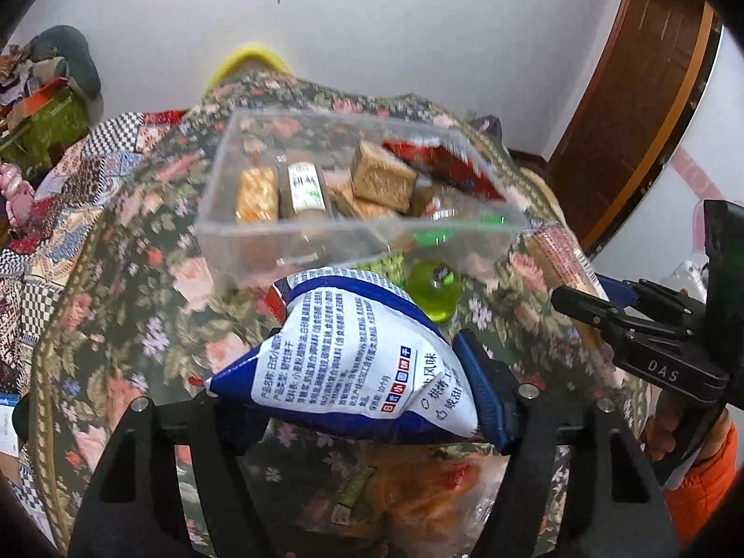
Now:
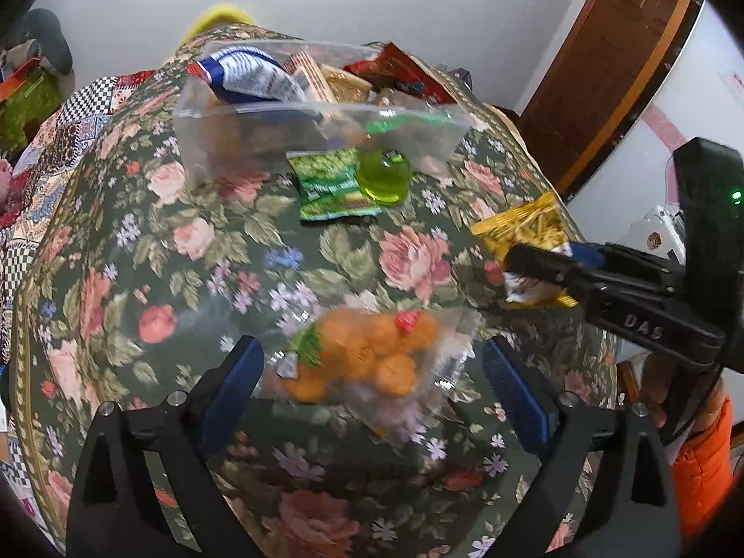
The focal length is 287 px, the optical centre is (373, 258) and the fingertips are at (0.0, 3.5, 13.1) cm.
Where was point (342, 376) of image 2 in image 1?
[389, 510]
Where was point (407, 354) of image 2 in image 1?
[455, 500]
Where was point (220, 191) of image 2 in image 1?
[254, 302]
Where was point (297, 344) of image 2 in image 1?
[349, 498]
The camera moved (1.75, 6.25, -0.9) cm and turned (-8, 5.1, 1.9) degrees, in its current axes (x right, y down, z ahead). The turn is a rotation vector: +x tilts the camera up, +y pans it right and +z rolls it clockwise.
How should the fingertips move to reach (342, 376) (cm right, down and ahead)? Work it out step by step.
In image 1: (389, 510)
Lens distortion: too large to triangulate
Estimated depth ≈ 12.1 cm
Right of the camera ≈ -1.4 cm
Down from the camera ≈ 5.3 cm
From the fingertips = (right, down, depth) − fingertips = (-1.4, 5.3, 12.1) − (0.0, 3.5, 13.1) = (-1.4, 1.8, -1.0) cm
Between the fingers? maybe
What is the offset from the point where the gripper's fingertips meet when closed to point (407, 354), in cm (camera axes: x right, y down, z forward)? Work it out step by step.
In image 1: (455, 500)
Lens distortion: too large to triangulate
Estimated depth ≈ 12.5 cm
Right of the camera ≈ 1.5 cm
Down from the camera ≈ 4.4 cm
From the fingertips = (right, down, depth) − fingertips = (1.5, 4.4, 12.5) − (0.0, 3.5, 13.1) = (1.5, 0.9, -0.6) cm
Between the fingers? yes
